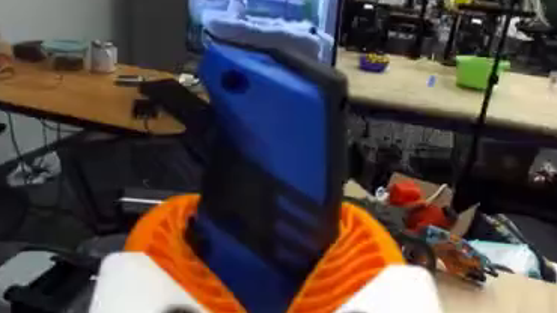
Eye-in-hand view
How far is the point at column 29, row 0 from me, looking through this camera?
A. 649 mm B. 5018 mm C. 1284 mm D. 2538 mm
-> D. 2538 mm
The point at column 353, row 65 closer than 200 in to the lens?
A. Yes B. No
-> A. Yes
